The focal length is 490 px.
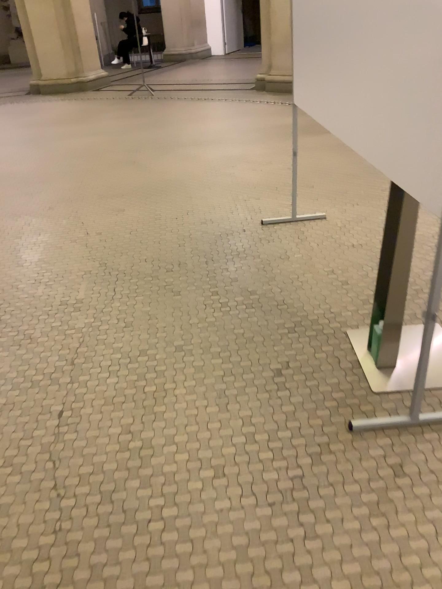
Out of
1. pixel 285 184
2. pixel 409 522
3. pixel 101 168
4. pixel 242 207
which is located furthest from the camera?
pixel 101 168

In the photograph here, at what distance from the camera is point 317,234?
9.96ft

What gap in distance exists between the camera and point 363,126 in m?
1.78

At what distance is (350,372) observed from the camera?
75.6 inches

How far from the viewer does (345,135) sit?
6.45 ft

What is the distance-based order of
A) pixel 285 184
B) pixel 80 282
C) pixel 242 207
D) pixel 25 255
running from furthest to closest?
pixel 285 184, pixel 242 207, pixel 25 255, pixel 80 282

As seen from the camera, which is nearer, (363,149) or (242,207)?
(363,149)

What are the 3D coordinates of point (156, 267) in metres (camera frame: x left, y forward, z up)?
(0.37, 2.82, 0.12)

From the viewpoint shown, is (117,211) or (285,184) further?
(285,184)

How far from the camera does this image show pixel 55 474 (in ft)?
5.27

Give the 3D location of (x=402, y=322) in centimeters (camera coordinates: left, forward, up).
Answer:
(-81, 217, -15)

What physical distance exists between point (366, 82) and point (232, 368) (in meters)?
1.18

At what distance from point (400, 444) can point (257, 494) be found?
512 millimetres

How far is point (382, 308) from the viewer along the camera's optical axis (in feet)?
6.15

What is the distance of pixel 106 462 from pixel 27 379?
62 cm

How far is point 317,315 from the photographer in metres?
2.27

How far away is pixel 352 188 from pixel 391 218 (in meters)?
2.09

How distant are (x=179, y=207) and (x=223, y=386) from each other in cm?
199

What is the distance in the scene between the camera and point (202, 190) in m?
3.88

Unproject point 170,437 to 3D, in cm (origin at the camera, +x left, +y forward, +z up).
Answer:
(17, 170, -52)

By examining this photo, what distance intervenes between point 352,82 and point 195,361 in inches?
49.4

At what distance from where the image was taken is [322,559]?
1295mm

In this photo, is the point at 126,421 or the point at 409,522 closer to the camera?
the point at 409,522
